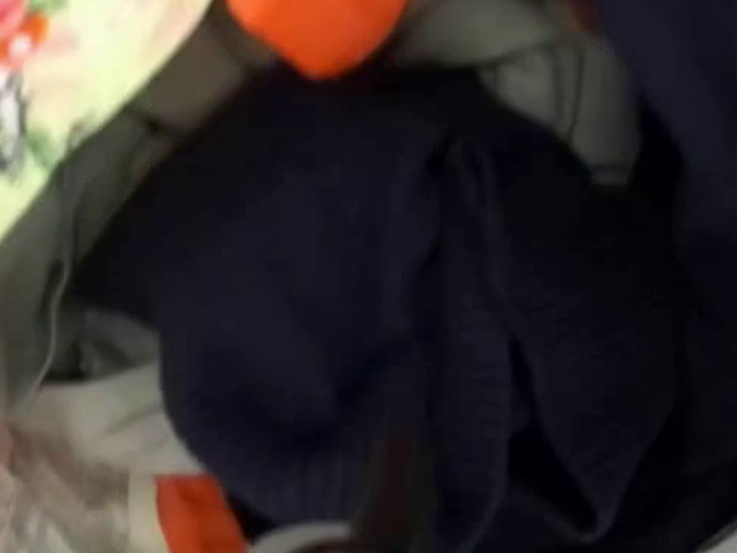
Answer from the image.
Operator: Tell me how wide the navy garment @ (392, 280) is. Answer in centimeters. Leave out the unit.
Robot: 20.6
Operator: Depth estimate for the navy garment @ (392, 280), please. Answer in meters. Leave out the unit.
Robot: 0.380
